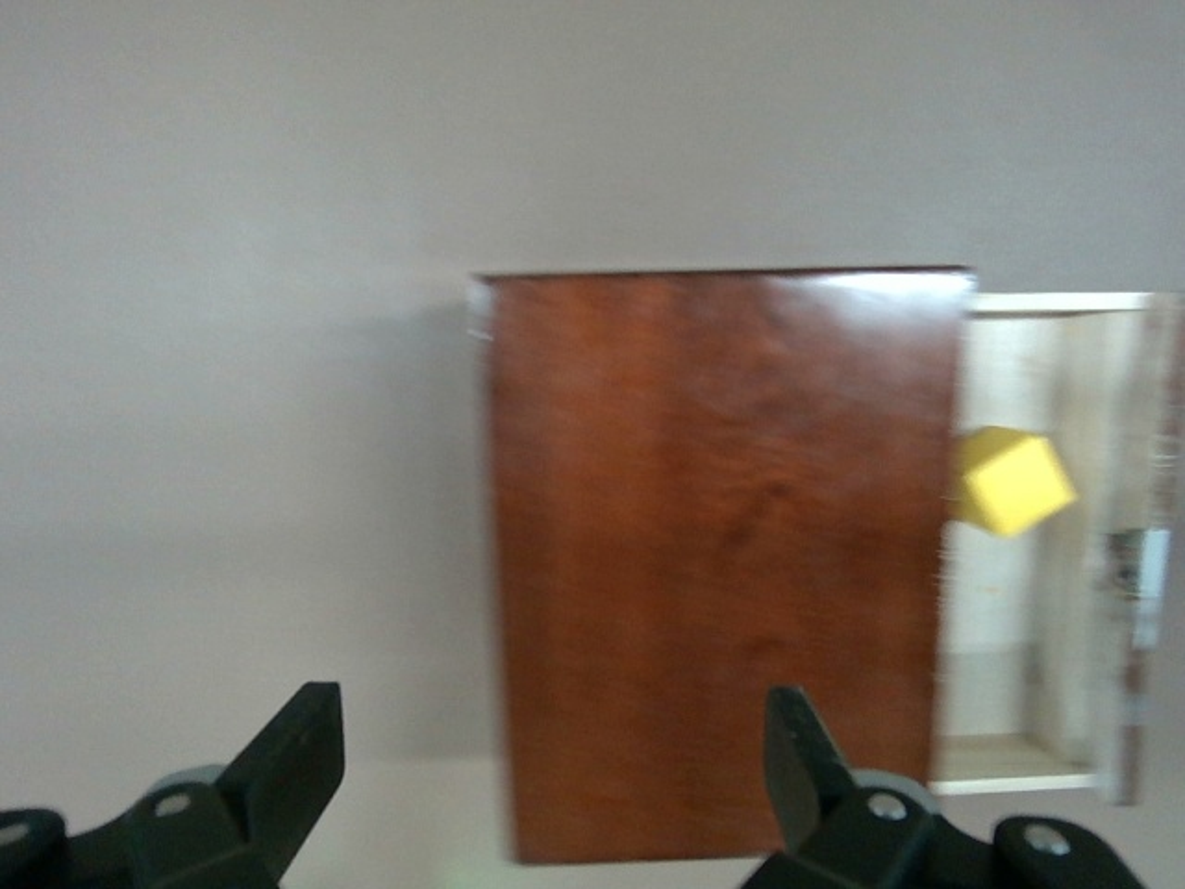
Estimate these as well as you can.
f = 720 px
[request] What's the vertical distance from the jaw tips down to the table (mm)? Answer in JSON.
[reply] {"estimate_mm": 437}
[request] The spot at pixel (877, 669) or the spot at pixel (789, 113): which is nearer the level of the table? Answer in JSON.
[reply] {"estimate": "spot at pixel (789, 113)"}
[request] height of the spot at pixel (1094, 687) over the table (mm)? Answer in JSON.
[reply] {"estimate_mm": 168}
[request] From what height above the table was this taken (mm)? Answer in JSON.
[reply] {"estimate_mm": 588}
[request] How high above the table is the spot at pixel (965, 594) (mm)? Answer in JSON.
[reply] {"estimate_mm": 116}
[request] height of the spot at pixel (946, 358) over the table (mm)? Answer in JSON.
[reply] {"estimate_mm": 213}
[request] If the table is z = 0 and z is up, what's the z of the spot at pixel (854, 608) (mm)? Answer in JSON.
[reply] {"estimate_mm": 212}
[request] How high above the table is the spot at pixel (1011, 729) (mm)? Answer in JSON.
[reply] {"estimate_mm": 121}
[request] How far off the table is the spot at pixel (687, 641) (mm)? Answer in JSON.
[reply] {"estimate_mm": 212}
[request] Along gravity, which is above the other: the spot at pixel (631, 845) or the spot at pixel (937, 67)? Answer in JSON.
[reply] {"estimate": "spot at pixel (631, 845)"}
